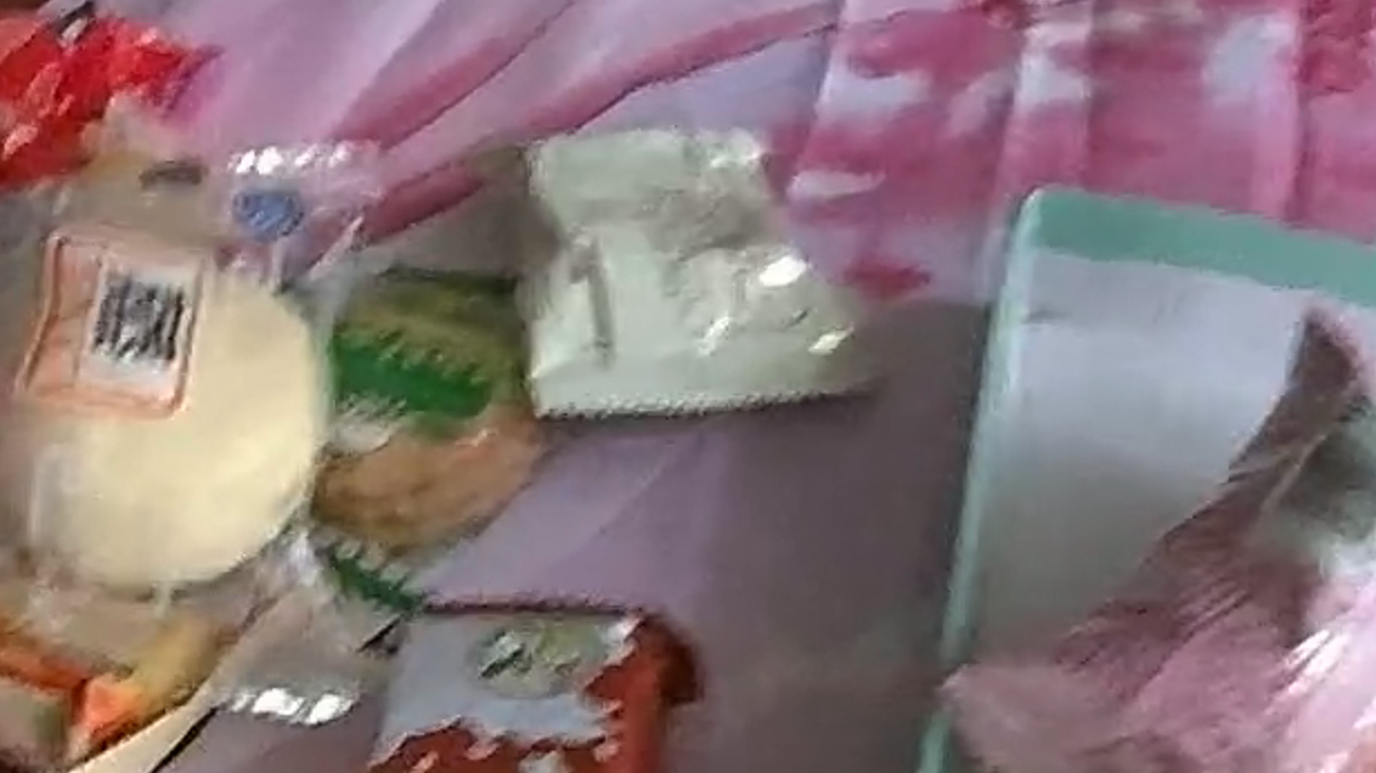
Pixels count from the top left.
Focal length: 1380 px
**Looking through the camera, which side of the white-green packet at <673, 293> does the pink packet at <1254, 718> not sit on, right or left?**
left

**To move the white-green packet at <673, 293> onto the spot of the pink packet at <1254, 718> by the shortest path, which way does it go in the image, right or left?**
right

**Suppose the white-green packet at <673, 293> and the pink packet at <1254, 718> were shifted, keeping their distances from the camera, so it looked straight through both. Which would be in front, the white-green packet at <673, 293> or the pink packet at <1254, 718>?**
the pink packet

